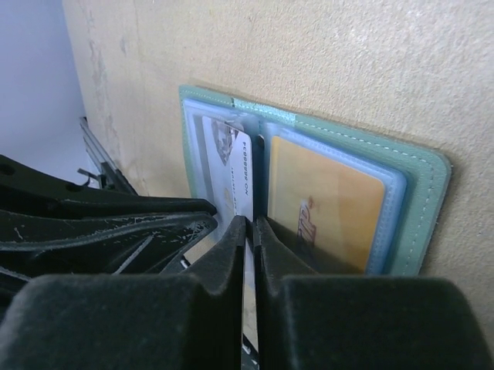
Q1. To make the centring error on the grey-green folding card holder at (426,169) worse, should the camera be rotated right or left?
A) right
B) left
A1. B

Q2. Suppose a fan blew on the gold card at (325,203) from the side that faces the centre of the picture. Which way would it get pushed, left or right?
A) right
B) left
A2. A

